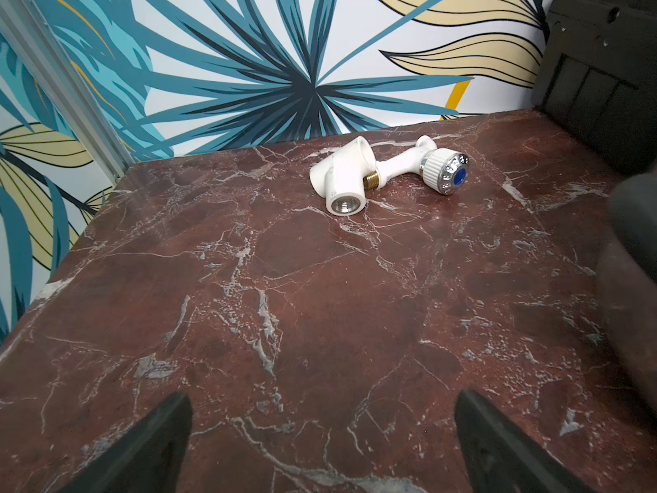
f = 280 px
Q: Can you tell how far pixel (550, 84) is from the camera? Round it.
A: 0.35 m.
Q: Can you tell how far pixel (397, 252) is from the camera? Round it.
A: 0.24 m.
Q: Can you tell how far pixel (120, 139) is from the camera? Round it.
A: 0.41 m.
